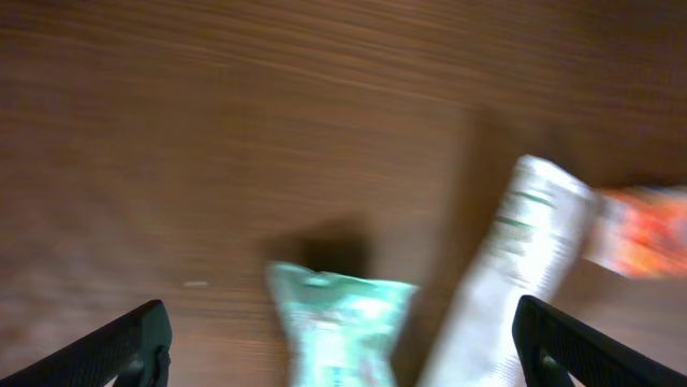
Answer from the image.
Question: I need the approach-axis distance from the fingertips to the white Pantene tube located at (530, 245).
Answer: 0.096 m.

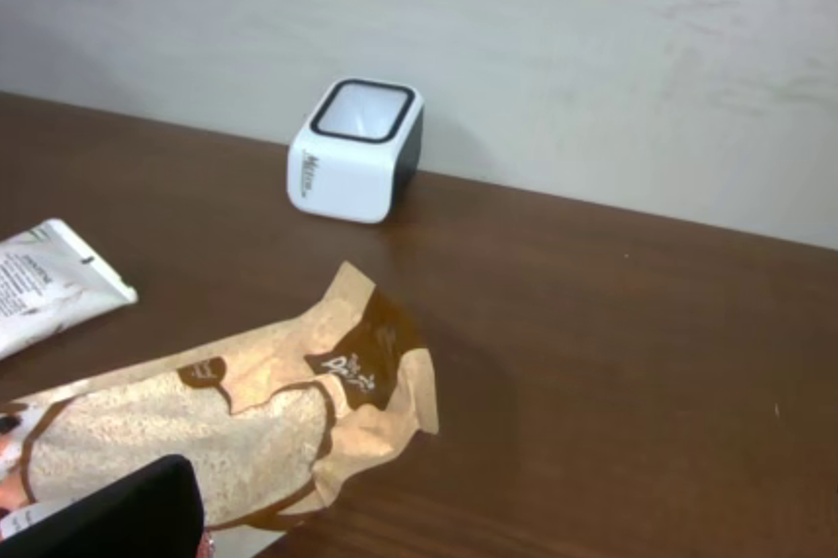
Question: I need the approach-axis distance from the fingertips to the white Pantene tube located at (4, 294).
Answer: 0.236 m.

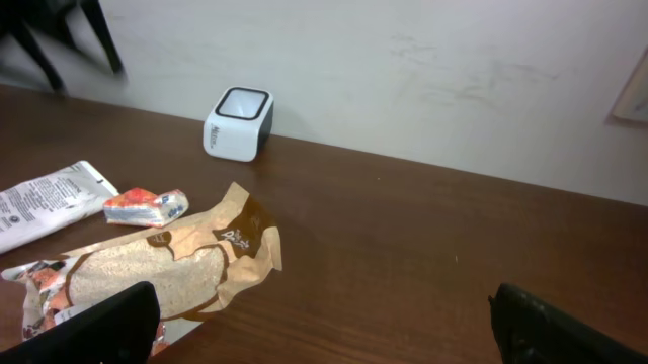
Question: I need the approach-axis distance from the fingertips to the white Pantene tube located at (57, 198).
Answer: 0.235 m.

